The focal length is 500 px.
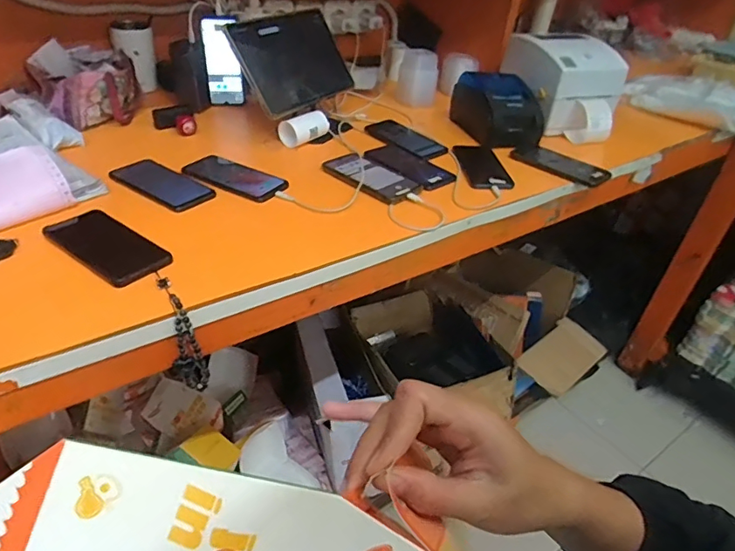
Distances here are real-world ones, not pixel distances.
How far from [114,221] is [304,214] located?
0.833 ft

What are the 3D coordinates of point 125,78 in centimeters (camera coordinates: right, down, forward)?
(-45.0, -36.6, 92.5)

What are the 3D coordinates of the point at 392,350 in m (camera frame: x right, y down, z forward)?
(0.056, 0.171, 1.127)

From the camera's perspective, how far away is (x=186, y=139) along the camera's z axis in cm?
90.1

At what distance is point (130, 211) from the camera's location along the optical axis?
0.682 metres

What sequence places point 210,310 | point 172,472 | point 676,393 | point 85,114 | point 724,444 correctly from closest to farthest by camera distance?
point 172,472
point 210,310
point 85,114
point 724,444
point 676,393

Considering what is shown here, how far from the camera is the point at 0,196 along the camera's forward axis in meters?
0.640

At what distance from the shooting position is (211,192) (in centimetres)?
74.9

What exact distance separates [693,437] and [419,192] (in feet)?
3.734

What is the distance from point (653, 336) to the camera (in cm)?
152.7

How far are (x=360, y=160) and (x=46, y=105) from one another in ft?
1.838

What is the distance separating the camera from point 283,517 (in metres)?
0.203

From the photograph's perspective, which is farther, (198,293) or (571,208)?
(571,208)

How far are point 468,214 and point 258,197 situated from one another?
12.79 inches

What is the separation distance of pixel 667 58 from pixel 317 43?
136.6cm

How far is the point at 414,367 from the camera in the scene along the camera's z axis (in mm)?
1092

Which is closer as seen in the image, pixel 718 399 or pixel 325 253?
pixel 325 253

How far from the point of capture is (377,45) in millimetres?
1273

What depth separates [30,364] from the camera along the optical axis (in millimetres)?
473

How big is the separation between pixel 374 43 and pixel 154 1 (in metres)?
0.521

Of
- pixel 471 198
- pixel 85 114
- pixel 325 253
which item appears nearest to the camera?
pixel 325 253

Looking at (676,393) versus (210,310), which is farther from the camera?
(676,393)

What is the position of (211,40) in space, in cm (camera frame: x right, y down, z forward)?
(-31.5, -47.5, 100.6)
